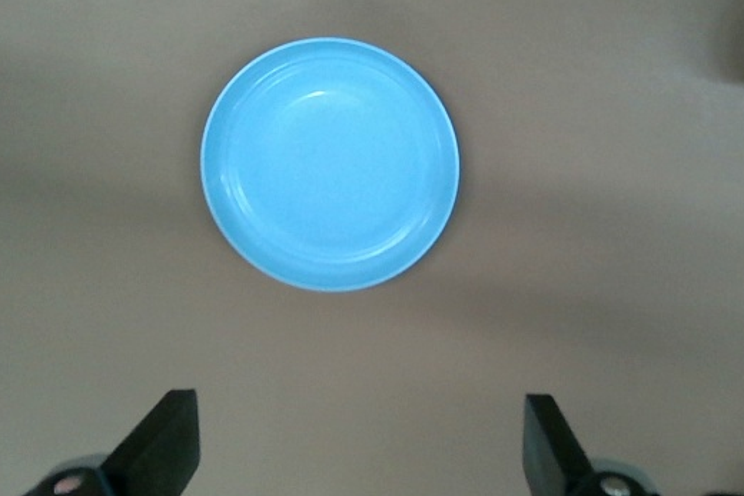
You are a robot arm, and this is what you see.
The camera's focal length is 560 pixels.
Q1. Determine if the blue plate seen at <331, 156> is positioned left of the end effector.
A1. Yes

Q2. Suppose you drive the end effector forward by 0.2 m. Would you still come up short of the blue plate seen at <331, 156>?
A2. Yes

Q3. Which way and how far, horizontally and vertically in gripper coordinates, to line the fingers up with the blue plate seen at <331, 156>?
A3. 0.044 m left, 0.066 m up

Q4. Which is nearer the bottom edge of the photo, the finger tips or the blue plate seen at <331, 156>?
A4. The finger tips

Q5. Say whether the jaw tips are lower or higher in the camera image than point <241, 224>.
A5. Lower

